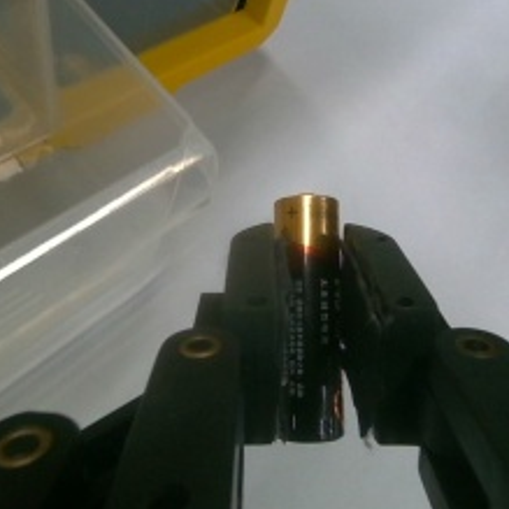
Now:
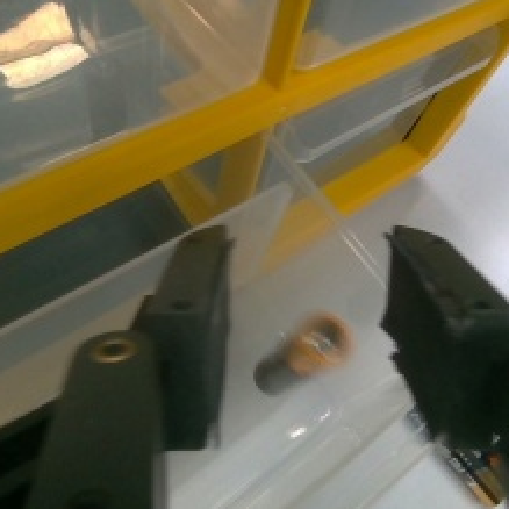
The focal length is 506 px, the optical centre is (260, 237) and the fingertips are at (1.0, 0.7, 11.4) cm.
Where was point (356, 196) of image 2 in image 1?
[185, 61]
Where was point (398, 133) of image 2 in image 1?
[231, 0]
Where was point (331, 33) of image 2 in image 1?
out of view
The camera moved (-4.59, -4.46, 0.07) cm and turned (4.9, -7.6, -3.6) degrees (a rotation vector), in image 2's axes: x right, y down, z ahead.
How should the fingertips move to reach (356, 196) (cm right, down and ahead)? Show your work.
Match in image 1: (185, 61)
Lens distortion: small
With the camera's turn undone = (185, 61) rotated by (-4.9, 7.6, 3.6) degrees = (263, 108)
Disparity in x = 263 - 356 = -93 px
Pixels from centre = 263 - 260 = 3 px
Depth = (focal length * move right - pixels from centre * move ahead) / disparity = (506 * (-4.59) - 3 * 0.07) / (-93) = (-2322.54 - 0.21) / (-93) = -2322.75 / (-93) = 25.0 cm
Right of the camera = (x - centre x) * depth / focal length = (356 - 260) * 25.0 / 506 = 4.7 cm
Down from the camera = (y - centre y) * depth / focal length = (196 - 237) * 25.0 / 506 = -2.0 cm
Offset = (right, down, depth) - fingertips = (4.7, -2.0, 25.0) - (1.0, 0.7, 11.4) = (3.7, -2.7, 13.6) cm
Would closing now pinch that exact spot? no
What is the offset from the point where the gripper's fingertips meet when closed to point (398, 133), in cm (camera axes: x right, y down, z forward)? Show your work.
Match in image 1: (231, 0)
Lens distortion: small
With the camera's turn undone = (231, 0) rotated by (-4.9, 7.6, 3.6) degrees = (311, 51)
Disparity in x = 311 - 398 = -87 px
Pixels from centre = 311 - 260 = 51 px
Depth = (focal length * move right - pixels from centre * move ahead) / disparity = (506 * (-4.59) - 51 * 0.07) / (-87) = (-2322.54 - 3.57) / (-87) = -2326.11 / (-87) = 26.7 cm
Right of the camera = (x - centre x) * depth / focal length = (398 - 260) * 26.7 / 506 = 7.3 cm
Down from the camera = (y - centre y) * depth / focal length = (133 - 237) * 26.7 / 506 = -5.5 cm
Offset = (right, down, depth) - fingertips = (7.3, -5.5, 26.7) - (1.0, 0.7, 11.4) = (6.3, -6.2, 15.3) cm
Would closing now pinch that exact spot? no
